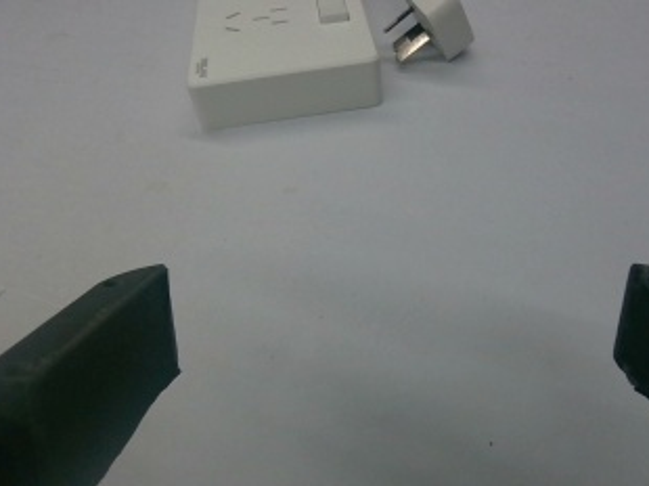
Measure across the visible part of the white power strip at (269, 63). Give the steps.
Physical size ≈ 8.4 cm
Endpoints: (191, 63), (377, 63)
Size in pixels = 377 - 191 = 186 px
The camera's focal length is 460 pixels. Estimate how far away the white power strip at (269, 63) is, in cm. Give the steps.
Depth = focal length * physical size / size in pixels = 460 * 8.4 / 186 = 20.8 cm
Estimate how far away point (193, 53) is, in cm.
21.2
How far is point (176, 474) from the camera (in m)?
0.127
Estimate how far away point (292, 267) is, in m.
0.166
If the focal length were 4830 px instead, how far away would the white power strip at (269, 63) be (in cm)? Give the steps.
Depth = focal length * physical size / size in pixels = 4830 * 8.4 / 186 = 218.1 cm
